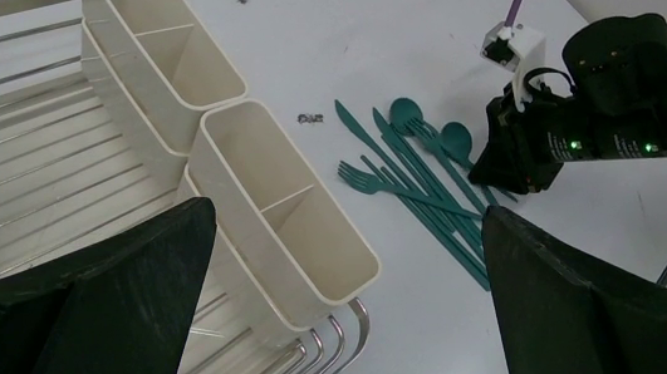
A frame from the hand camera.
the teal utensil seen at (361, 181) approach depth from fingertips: 21.8 centimetres
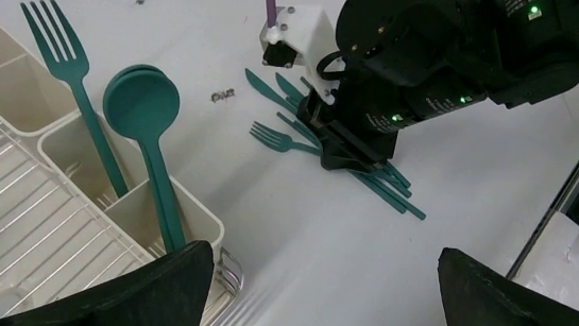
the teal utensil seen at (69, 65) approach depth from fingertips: 14.4 centimetres
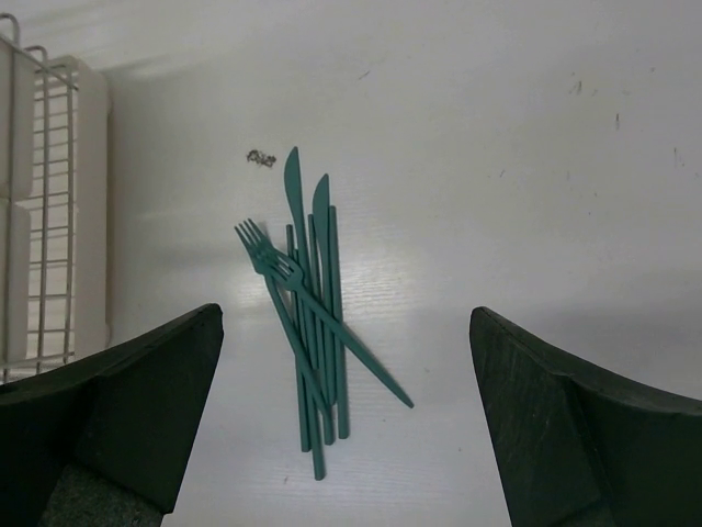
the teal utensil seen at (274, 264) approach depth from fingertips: 15.4 centimetres
